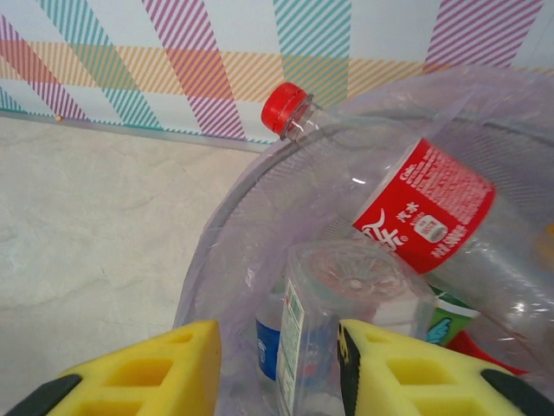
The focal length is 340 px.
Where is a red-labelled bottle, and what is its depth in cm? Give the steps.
Position in the image: (424, 208)
Edge pixels: (397, 254), (461, 163)
Size in pixels = √((461 − 397)² + (254 − 163)²) = 111 px
Real size ≈ 5.5 cm
Depth = focal length × real size ÷ size in pixels = 340 × 5.5 ÷ 111 = 16.8 cm
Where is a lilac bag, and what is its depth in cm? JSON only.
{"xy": [260, 173], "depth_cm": 20.3}
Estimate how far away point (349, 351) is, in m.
0.080
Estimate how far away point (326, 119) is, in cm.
20.7
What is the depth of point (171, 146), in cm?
61.4
